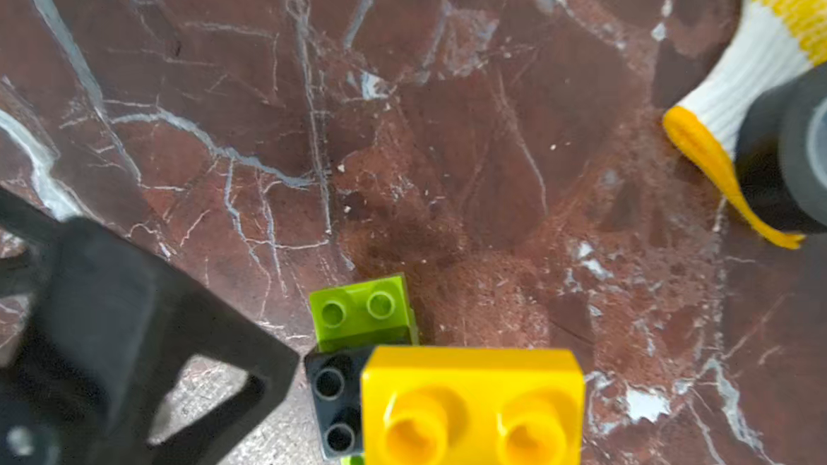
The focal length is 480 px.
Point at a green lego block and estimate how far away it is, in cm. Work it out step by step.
Position in the image: (361, 314)
Opposite edges: (315, 327), (411, 308)
Apparent size = sqrt((411 - 315)**2 + (327 - 308)**2) = 98 px
Physical size ~ 3.2 cm
Depth = focal length * physical size / apparent size = 480 * 3.2 / 98 = 15.7 cm
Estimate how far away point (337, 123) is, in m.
0.193
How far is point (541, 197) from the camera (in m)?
0.201
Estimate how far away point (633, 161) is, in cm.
20.3
